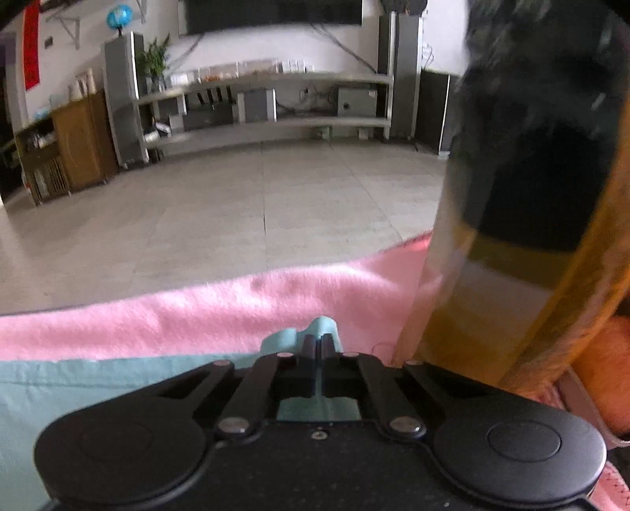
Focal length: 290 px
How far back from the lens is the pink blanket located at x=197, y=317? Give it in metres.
0.194 metres

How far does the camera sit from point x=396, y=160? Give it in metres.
1.617 metres

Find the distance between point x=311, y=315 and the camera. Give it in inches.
7.9 inches

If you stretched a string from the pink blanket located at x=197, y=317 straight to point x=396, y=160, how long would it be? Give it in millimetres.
1671 millimetres

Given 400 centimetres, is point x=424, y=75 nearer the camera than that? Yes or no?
yes

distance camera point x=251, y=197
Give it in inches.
47.7 inches

